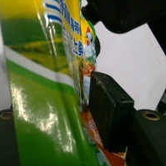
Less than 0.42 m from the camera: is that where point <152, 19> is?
Yes
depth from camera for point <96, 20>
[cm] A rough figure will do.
21 cm
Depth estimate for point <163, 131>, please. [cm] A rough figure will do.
7 cm
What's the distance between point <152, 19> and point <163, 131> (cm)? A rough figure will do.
14 cm
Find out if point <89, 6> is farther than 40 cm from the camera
No
